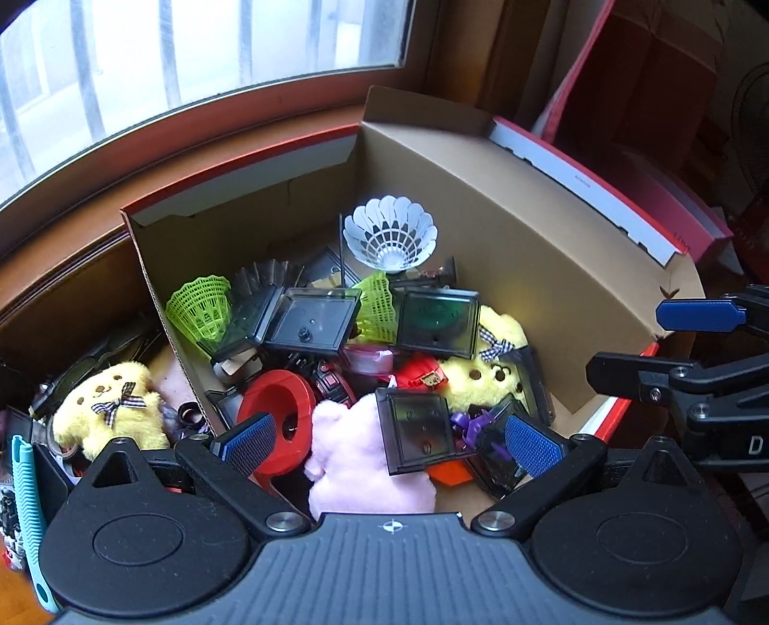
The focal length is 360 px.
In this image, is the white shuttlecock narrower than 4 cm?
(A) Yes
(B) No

B

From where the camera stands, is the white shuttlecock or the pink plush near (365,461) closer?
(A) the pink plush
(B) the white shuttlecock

A

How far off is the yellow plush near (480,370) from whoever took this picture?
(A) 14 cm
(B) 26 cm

B

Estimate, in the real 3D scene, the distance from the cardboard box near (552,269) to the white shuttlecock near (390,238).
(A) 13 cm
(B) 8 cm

A

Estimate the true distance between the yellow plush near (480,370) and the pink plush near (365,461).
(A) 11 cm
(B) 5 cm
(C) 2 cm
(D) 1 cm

A

